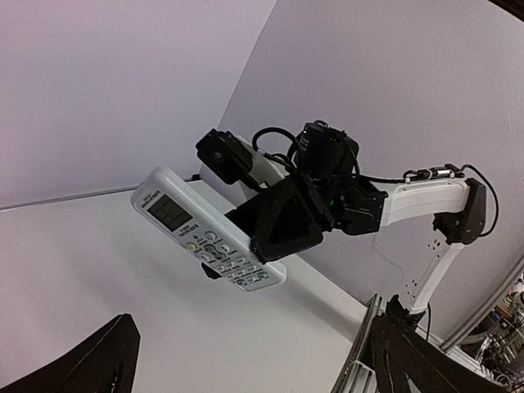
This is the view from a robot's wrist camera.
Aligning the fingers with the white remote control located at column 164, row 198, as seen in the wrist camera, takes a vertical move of 0.8 centimetres up.
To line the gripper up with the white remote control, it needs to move 5.9 centimetres left.
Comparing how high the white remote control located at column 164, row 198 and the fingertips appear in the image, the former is higher.
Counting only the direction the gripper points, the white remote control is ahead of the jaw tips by 9.7 centimetres.
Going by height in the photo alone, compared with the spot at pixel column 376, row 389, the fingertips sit higher.
